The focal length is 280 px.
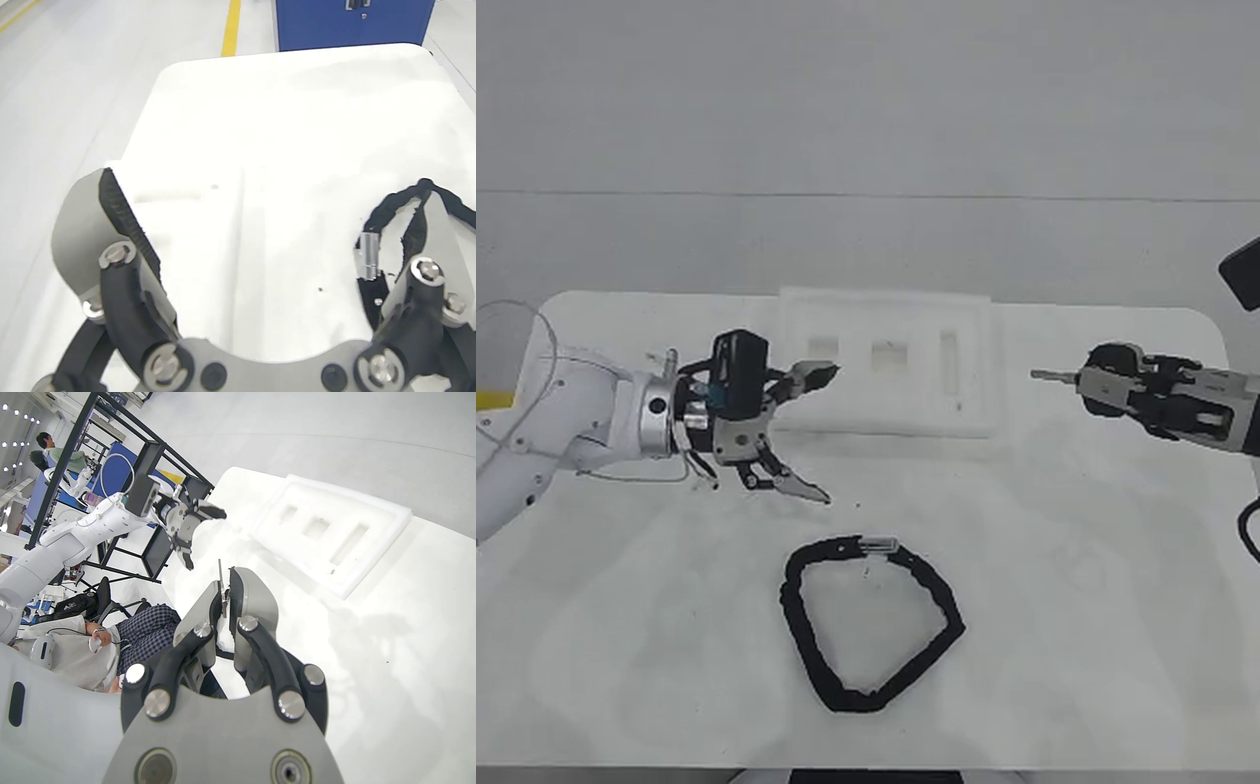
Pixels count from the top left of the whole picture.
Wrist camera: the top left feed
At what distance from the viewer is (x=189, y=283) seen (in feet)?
1.034

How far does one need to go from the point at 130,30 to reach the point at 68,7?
4.098 feet

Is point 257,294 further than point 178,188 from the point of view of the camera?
No

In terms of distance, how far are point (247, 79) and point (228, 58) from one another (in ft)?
0.349

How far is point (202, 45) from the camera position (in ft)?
6.411

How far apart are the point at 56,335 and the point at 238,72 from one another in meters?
0.536

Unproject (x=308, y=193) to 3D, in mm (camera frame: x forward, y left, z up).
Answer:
(386, -98, 3)

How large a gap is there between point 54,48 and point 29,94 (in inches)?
26.05

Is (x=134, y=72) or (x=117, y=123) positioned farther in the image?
(x=134, y=72)

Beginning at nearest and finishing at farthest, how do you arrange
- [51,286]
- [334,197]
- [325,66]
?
[51,286] < [334,197] < [325,66]

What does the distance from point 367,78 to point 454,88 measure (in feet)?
0.521

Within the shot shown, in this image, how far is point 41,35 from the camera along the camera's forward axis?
256.1cm

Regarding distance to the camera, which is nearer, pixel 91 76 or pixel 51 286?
pixel 51 286

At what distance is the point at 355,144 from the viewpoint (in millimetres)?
424

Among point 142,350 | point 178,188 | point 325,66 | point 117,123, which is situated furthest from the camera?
point 117,123

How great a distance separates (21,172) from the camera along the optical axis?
149.0 centimetres

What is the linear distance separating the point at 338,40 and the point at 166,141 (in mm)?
953

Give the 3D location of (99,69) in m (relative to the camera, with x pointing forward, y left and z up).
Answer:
(1.980, 0.944, 0.865)

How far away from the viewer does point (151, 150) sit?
0.501m

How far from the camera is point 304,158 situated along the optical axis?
1.400 feet

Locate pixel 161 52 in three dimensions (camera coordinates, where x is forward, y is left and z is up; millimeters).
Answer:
(1989, 537, 1009)

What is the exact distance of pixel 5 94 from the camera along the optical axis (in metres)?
2.009

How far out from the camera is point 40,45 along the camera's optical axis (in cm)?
242.4
